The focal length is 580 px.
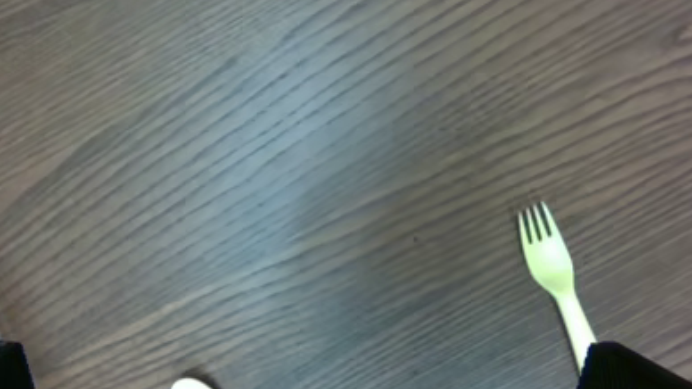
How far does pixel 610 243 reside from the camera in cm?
37.2

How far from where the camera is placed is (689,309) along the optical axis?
37.5cm

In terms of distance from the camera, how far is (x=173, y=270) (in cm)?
37.2

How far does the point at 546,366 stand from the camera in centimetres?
37.7

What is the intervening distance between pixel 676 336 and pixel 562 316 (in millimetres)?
71

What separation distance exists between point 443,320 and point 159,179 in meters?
0.202

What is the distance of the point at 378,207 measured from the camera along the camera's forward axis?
370 millimetres

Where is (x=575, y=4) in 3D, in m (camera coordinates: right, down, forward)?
(0.140, -0.117, 0.362)

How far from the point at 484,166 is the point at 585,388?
0.277m

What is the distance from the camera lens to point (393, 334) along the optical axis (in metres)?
0.375

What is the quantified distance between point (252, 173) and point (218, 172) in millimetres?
22

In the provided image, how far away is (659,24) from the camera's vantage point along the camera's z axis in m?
0.363

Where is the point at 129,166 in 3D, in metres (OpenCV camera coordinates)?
(-0.142, -0.018, 0.367)

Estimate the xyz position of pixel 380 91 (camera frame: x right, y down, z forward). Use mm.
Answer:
(21, -65, 365)

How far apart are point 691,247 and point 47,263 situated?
1.339 feet

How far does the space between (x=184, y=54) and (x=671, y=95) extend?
11.92 inches

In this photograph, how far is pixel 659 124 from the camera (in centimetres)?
36.7

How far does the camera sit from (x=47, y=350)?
375 millimetres
